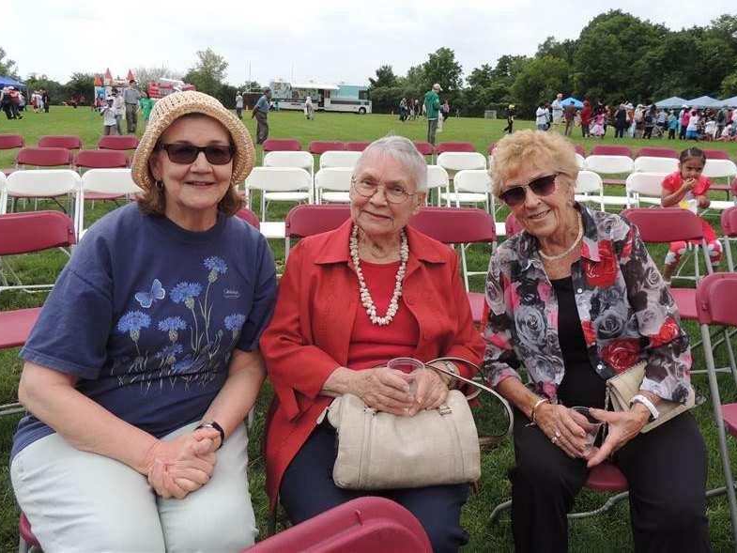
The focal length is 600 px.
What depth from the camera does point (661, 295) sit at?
7.65 ft

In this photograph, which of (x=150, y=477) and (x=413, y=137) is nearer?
(x=150, y=477)

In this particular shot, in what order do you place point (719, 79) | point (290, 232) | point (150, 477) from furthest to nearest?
point (719, 79), point (290, 232), point (150, 477)

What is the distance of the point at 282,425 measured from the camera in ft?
7.42

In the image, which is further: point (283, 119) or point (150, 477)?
point (283, 119)

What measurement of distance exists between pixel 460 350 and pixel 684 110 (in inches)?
1629

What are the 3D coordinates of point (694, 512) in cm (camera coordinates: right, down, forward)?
(108, 78, 199)

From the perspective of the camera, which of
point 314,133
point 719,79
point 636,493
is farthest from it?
point 719,79

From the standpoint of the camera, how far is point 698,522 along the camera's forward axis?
1988 mm

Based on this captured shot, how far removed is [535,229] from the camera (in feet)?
7.98

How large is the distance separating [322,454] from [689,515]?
1247 mm

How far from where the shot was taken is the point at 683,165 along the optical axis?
20.6 feet

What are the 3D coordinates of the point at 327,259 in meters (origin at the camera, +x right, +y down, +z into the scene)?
(-0.16, -0.06, 2.29)

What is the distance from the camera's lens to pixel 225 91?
71.2m

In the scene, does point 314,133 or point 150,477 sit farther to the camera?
point 314,133

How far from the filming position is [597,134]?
109 ft

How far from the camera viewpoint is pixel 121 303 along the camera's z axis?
189 cm

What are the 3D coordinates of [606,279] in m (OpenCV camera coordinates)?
(0.94, 0.01, 2.36)

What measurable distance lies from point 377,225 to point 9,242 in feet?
7.88

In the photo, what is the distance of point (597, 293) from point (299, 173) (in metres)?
5.25

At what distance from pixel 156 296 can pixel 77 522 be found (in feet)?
2.21

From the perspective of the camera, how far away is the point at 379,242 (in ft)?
7.89

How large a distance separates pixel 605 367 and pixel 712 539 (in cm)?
113
